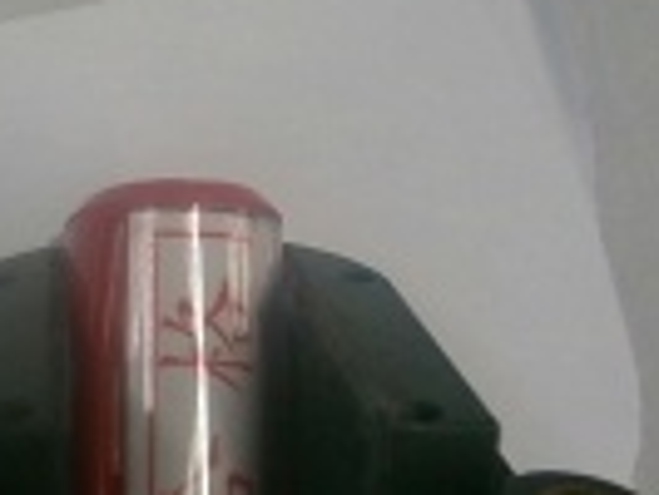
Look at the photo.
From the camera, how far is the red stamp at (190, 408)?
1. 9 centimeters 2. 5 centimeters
1.
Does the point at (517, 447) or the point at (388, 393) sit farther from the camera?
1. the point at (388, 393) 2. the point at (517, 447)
2.
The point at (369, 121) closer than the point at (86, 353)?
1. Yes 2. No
2.
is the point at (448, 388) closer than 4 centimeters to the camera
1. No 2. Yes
1.
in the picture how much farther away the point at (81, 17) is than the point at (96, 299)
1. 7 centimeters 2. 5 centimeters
2.
